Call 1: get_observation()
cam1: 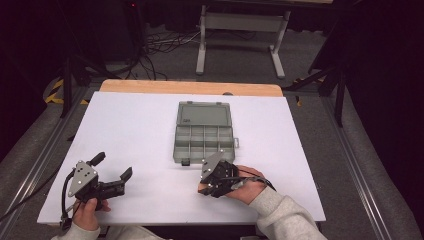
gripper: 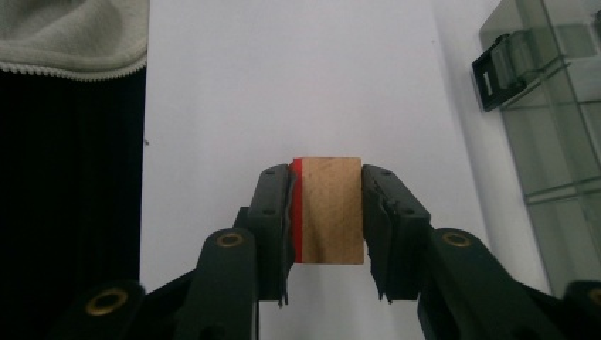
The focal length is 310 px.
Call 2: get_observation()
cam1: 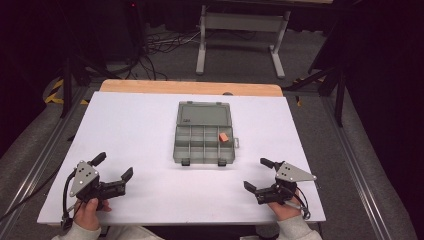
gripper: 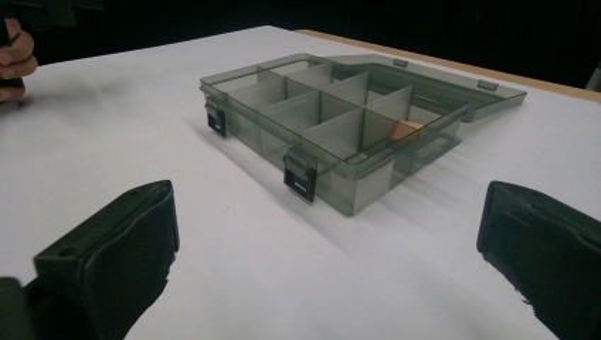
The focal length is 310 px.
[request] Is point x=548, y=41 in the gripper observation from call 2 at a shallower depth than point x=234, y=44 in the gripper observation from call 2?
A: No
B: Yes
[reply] A
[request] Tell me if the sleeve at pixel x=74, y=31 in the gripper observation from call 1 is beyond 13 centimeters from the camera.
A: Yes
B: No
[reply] A
